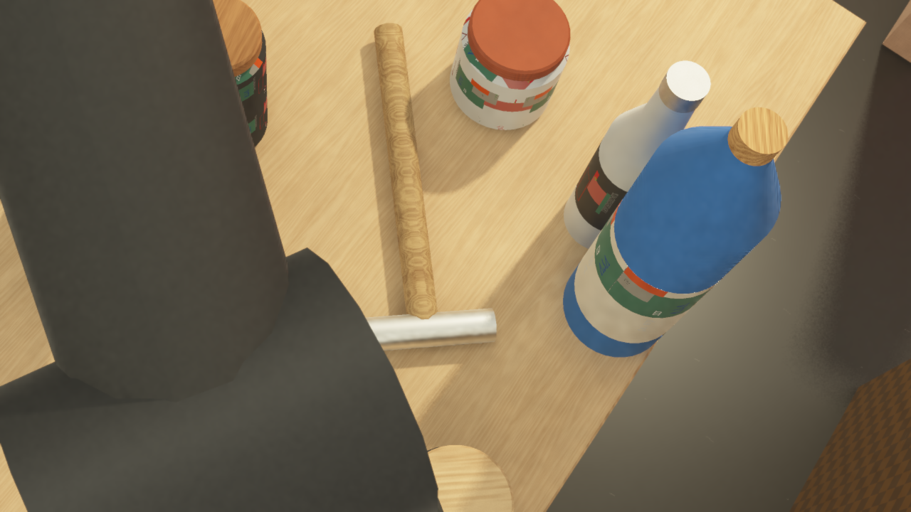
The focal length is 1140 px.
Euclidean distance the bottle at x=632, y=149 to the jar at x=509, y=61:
14.1 centimeters
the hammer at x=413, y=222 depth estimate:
91.0 centimeters
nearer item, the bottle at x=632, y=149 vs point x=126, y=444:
Point x=126, y=444
